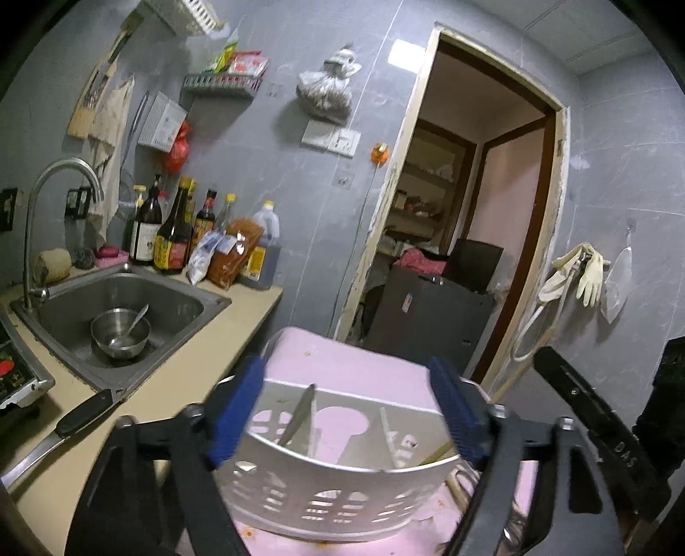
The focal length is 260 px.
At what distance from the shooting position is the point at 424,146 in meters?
1.936

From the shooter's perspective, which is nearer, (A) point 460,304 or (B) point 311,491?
(B) point 311,491

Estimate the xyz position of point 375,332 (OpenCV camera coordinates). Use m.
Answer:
(0.202, 0.285, 1.665)

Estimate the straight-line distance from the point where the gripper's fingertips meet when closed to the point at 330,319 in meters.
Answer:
0.739

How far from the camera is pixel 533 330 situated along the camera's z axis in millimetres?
887

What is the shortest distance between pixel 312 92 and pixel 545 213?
1.014 metres

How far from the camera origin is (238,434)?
2.98 inches

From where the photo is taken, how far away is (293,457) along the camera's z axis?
12.0 cm

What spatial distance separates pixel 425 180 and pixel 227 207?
1774 mm

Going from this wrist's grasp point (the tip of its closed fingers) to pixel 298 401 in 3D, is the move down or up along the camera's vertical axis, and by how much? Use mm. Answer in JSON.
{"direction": "down", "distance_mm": 52}

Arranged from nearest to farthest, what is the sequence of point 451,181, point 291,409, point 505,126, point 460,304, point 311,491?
point 311,491
point 291,409
point 460,304
point 505,126
point 451,181

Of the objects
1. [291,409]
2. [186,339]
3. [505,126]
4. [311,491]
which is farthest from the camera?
[505,126]

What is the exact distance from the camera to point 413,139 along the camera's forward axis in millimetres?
1918

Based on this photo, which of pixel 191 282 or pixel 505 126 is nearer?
pixel 191 282

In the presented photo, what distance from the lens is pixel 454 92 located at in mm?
1500

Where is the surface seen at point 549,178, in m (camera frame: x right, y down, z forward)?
(0.910, -0.484, 0.820)

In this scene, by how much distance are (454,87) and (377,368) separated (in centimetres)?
208.5

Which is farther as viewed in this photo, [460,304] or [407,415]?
[460,304]

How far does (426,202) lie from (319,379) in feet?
6.537

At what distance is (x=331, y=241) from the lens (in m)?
0.803

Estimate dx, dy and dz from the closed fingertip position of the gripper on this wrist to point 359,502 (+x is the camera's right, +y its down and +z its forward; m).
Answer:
(0.010, 0.109, 0.002)

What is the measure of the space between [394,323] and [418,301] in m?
0.244

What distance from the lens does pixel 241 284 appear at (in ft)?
2.369

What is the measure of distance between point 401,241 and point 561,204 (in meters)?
1.334

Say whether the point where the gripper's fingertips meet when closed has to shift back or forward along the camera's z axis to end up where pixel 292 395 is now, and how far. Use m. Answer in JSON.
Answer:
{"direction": "forward", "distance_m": 0.053}

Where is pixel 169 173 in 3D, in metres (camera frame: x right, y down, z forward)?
(-0.575, -0.380, 0.664)

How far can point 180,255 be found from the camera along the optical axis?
0.598 metres
